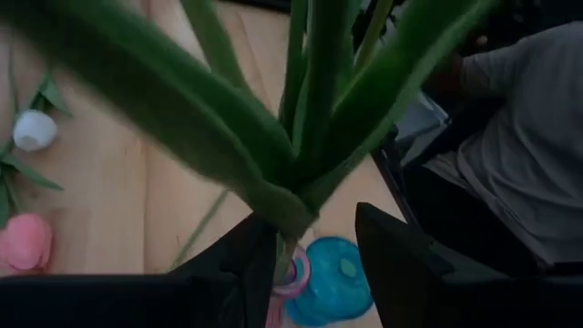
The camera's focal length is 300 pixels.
How far off is the surface at (475,270) from whoever took this picture in cm? No need to be exact. Just the number. Answer: 6
Quick one: depth of the surface at (138,213) in cm? No need to be exact. Just the number. Answer: 31
Would the surface at (147,149) be more than 15 cm from the camera in this shot? Answer yes or no. Answer: yes
At what distance from the camera does the surface at (563,189) appear in cm? No need to be exact. Just the number. Answer: 55
Is it the case that the surface at (282,219) is closer to the camera than the surface at (496,215)? Answer yes or no. Answer: yes
What's the as-the-crow-flies distance from the surface at (282,219) to the surface at (138,213) in cm? No need to be exact. Just the number. Answer: 27
camera to the surface at (40,133) distance pls
(Unit: cm) No need to be exact. Just the number. Answer: 30
